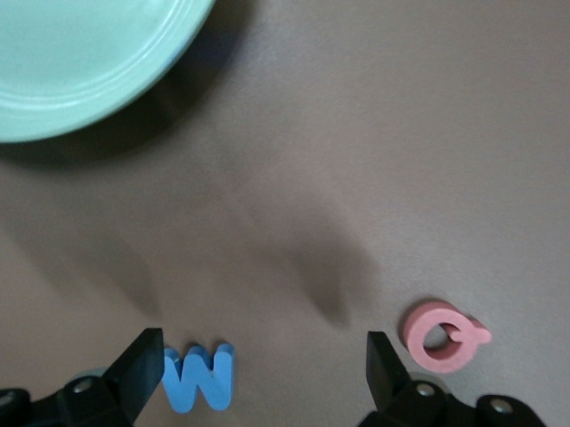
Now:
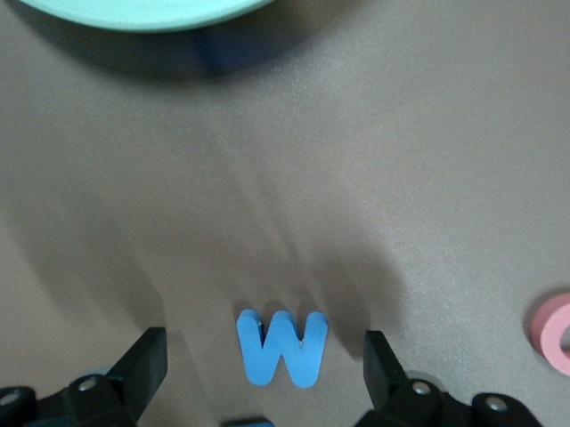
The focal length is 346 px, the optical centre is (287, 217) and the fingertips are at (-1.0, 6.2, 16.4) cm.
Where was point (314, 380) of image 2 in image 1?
[228, 401]
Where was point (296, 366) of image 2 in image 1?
[210, 392]
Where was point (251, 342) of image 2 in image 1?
[170, 378]
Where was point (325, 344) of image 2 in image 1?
[233, 370]
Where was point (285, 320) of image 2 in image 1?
[196, 355]
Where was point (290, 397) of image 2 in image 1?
[212, 418]
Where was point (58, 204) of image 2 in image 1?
out of view
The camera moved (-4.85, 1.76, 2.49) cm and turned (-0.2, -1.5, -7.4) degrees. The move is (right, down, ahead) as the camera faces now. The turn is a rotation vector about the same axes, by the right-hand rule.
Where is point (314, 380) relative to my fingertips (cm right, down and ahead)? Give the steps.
In image 1: (228, 401)
Lens distortion: small
With the camera's turn undone = (228, 401) rotated by (0.2, 1.5, 7.4) degrees = (214, 390)
Disparity in x = 214 - 314 = -100 px
Pixels from centre = 214 - 287 = -73 px
Depth = (focal length * move right - pixels from centre * move ahead) / disparity = (346 * (-4.85) - (-73) * 2.49) / (-100) = (-1678.1 - (-181.77)) / (-100) = -1496.33 / (-100) = 15.0 cm
Right of the camera = (x - centre x) * depth / focal length = (314 - 287) * 15.0 / 346 = 1.2 cm
Down from the camera = (y - centre y) * depth / focal length = (380 - 217) * 15.0 / 346 = 7.1 cm
Offset = (right, down, depth) - fingertips = (1.2, 7.1, 15.0) - (-1.0, 6.2, 16.4) = (2.2, 0.9, -1.4) cm
Between the fingers? maybe
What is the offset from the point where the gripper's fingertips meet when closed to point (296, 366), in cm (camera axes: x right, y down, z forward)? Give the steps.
In image 1: (210, 392)
Lens distortion: small
With the camera's turn undone = (210, 392) rotated by (0.2, 1.5, 7.4) degrees = (198, 379)
Disparity in x = 198 - 296 = -98 px
Pixels from centre = 198 - 287 = -89 px
Depth = (focal length * move right - pixels from centre * move ahead) / disparity = (346 * (-4.85) - (-89) * 2.49) / (-98) = (-1678.1 - (-221.61)) / (-98) = -1456.49 / (-98) = 14.9 cm
Right of the camera = (x - centre x) * depth / focal length = (296 - 287) * 14.9 / 346 = 0.4 cm
Down from the camera = (y - centre y) * depth / focal length = (366 - 217) * 14.9 / 346 = 6.4 cm
Offset = (right, down, depth) - fingertips = (0.4, 6.4, 14.9) - (-1.0, 6.2, 16.4) = (1.4, 0.2, -1.5) cm
Between the fingers? yes
